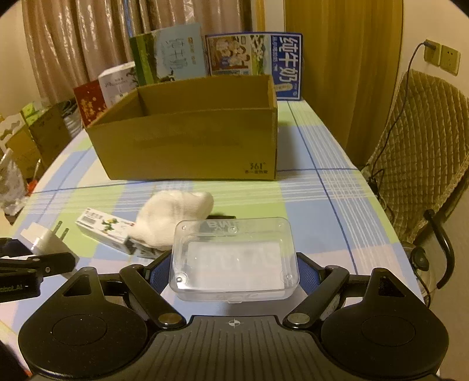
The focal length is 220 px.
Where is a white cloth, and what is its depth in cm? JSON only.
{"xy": [168, 208], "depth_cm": 26.3}
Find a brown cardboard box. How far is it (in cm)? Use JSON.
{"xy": [209, 127], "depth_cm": 30.4}
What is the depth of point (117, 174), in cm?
39.8
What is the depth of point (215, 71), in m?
0.57
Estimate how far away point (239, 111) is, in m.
0.28
